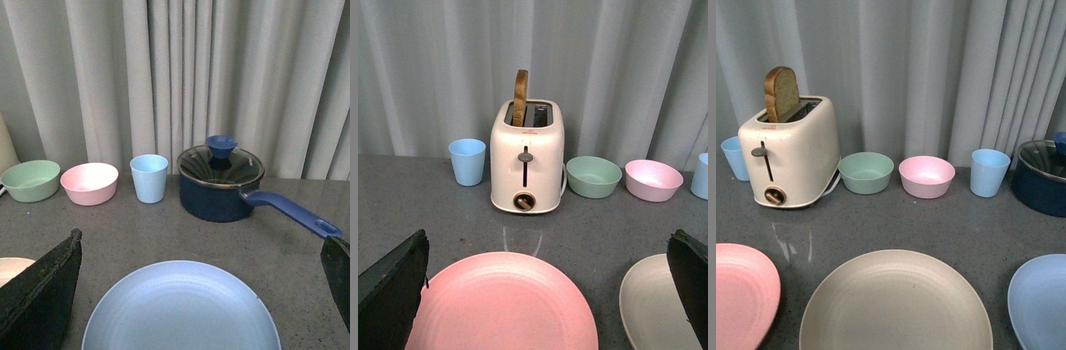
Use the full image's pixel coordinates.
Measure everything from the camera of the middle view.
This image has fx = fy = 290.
### Where is the pink plate at [503, 302] relative to my fingertips, in my own frame in cm?
Travel 3.2 cm left, 27.3 cm down and 18.1 cm forward.

